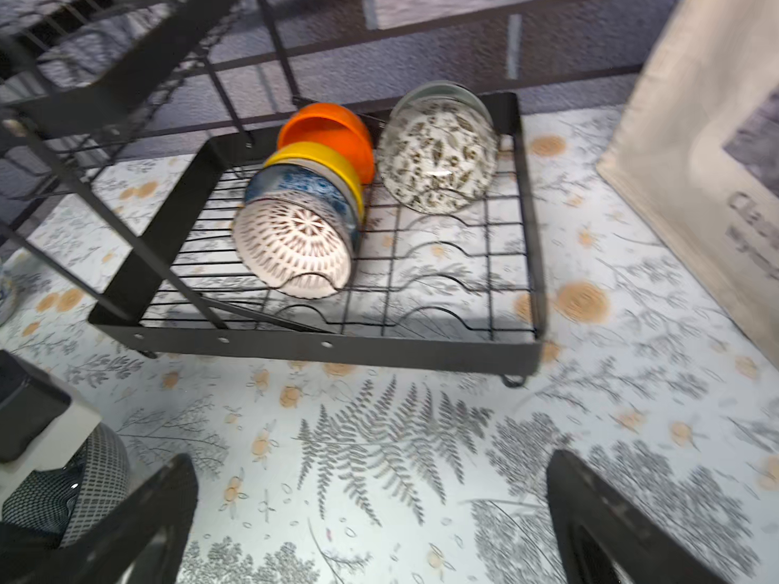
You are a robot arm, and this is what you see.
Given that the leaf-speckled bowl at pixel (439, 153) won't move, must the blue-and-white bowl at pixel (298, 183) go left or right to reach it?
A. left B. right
B
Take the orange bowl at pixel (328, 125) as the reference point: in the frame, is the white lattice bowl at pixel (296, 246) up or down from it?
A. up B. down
B
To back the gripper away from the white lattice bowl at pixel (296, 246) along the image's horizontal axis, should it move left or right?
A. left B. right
B
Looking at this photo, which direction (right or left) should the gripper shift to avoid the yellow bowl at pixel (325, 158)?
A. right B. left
A
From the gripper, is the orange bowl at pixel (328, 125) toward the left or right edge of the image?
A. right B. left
B
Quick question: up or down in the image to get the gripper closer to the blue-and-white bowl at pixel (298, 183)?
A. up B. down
A
